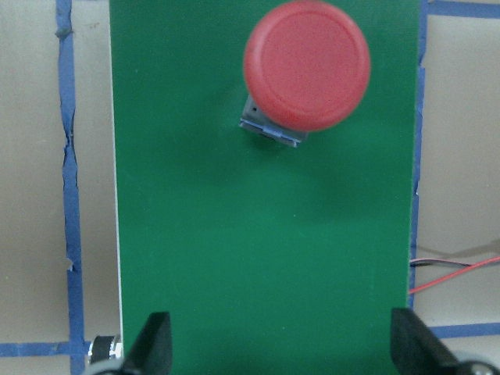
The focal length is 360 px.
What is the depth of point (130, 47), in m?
0.169
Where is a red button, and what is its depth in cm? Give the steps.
Pixel: (306, 66)
Endpoints: (261, 19), (351, 110)
Size in pixels = √((351 − 261)² + (110 − 19)²) = 128 px
Real size ≈ 4.5 cm
Depth = focal length × real size ÷ size in pixels = 360 × 4.5 ÷ 128 = 12.7 cm
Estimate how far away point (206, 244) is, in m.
0.181
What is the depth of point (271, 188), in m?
0.181
